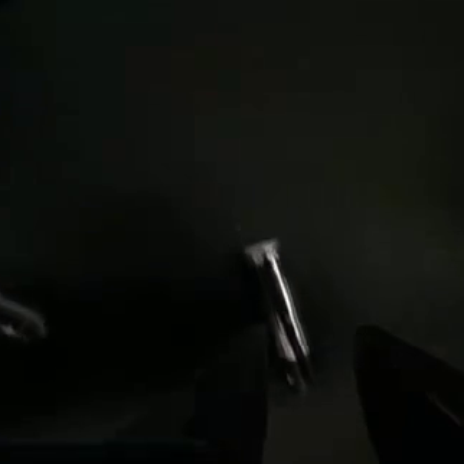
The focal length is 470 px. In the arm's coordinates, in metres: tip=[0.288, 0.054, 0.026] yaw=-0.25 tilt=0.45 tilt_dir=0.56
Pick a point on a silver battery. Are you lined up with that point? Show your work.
Silver battery: at (278, 311)
Where the gripper would land: (279, 330)
Gap right in the picture: about 0.000 m
Gap up in the picture: about 0.005 m
Picture right, in the arm's axes = (cos(yaw), sin(yaw)) = (cos(-0.25), sin(-0.25)) = (0.969, -0.247)
Picture up, in the arm's axes = (-sin(yaw), cos(yaw)) = (0.247, 0.969)
Move = gap right * picture right + gap up * picture up = 0.000 * (0.969, -0.247) + 0.005 * (0.247, 0.969) = (0.001, 0.005) m
New position = tip + move = (0.288, 0.054) + (0.001, 0.005) = (0.289, 0.059) m
Length of the move = sqrt(0.001^2 + 0.005^2) = 0.005 m
Lined up (within 0.02 m)? 0.005 < 0.02, so yes
